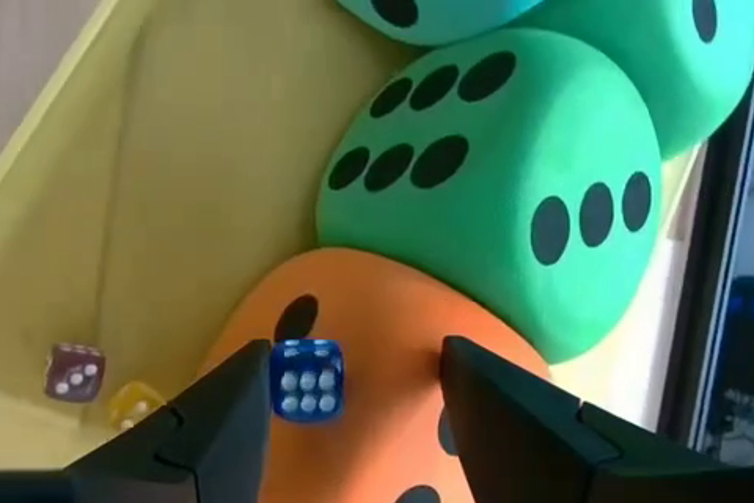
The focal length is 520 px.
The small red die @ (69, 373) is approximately 0.014 meters in width.
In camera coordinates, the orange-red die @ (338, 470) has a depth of 0.107 meters.
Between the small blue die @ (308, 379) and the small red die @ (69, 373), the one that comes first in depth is the small blue die.
